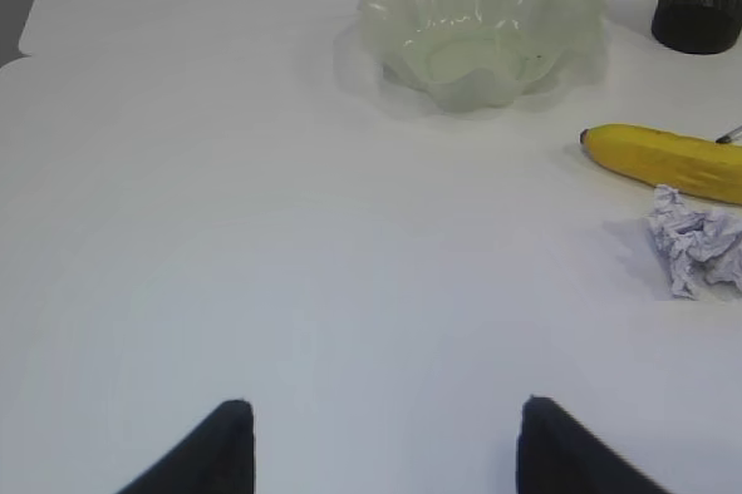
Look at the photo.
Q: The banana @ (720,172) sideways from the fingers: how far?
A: Right 9.5in
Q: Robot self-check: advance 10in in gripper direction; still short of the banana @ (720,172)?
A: Yep
